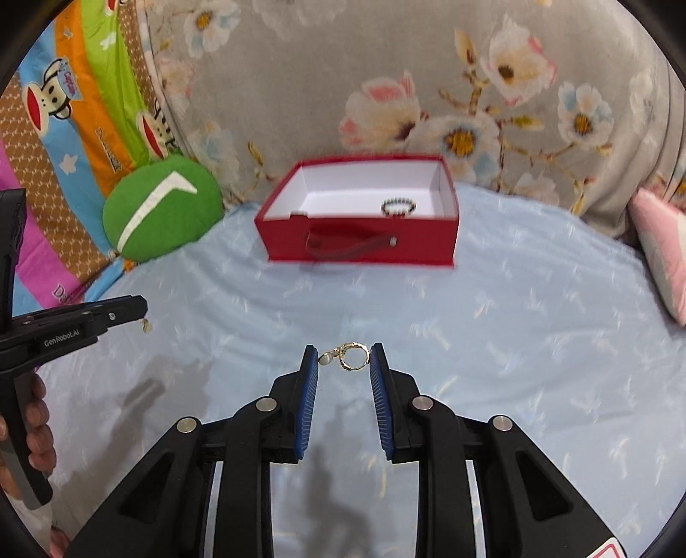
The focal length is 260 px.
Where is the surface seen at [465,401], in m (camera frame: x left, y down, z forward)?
(-0.117, 0.108, 0.221)

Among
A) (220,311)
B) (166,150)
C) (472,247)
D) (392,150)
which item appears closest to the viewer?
(220,311)

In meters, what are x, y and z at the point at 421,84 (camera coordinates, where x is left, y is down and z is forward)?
(-0.149, -0.395, 0.387)

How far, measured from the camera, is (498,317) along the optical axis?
0.303 metres

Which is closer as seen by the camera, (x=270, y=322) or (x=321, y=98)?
(x=270, y=322)

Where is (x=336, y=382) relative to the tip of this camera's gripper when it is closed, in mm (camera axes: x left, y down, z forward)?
(9, 59, 130)

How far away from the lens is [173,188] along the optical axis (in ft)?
1.866

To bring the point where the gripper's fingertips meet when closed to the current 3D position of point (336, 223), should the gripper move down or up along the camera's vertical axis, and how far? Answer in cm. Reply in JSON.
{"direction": "up", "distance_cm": 13.3}

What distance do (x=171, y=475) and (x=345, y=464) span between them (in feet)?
0.599

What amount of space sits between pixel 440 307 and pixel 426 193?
324 millimetres

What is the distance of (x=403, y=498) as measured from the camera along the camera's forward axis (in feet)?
0.518

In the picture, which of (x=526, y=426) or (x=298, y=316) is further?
(x=298, y=316)

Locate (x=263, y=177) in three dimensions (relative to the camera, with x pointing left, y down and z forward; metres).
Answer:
(0.210, -0.286, 0.622)

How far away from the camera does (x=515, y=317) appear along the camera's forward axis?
29.8cm

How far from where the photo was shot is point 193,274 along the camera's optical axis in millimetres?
466

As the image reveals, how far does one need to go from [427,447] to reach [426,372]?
0.210 metres

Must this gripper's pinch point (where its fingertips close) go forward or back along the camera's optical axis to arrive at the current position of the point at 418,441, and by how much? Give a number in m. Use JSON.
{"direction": "back", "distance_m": 0.064}

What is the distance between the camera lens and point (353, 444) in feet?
0.671

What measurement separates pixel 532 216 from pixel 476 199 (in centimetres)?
12.9

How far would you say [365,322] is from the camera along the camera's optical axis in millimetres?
325

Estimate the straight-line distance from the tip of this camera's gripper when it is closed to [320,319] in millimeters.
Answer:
211

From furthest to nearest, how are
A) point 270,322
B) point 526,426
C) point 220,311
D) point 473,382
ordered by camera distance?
point 220,311, point 270,322, point 473,382, point 526,426

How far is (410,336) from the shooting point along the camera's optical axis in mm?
299

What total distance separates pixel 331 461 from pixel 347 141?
1.886 feet

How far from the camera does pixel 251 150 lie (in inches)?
22.29

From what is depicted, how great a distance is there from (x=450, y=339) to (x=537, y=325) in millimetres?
131

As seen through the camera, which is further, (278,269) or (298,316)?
(278,269)
